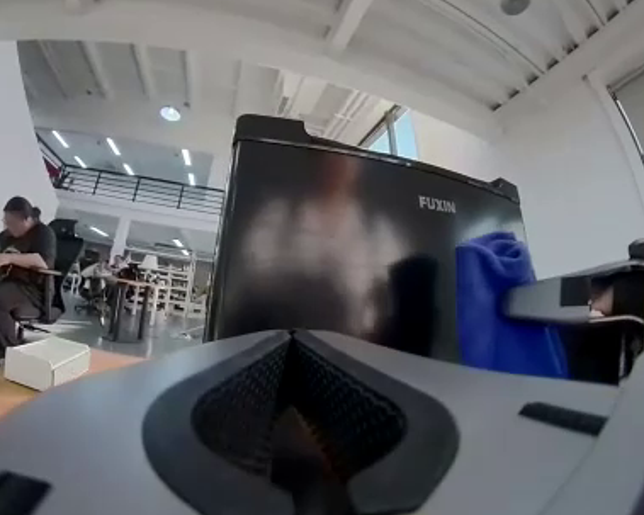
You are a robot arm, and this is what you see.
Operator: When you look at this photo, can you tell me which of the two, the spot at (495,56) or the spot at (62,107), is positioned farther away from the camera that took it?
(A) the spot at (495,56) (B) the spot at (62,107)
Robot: (B)
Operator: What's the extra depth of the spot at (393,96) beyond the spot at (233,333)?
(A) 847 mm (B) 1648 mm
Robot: (B)
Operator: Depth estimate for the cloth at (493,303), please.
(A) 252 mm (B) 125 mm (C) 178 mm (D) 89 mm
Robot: (C)
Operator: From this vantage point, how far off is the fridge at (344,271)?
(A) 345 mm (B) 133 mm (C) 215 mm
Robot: (C)
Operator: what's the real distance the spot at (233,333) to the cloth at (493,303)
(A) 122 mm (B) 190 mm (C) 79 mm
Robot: (B)
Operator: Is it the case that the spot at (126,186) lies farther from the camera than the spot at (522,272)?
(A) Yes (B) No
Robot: (A)
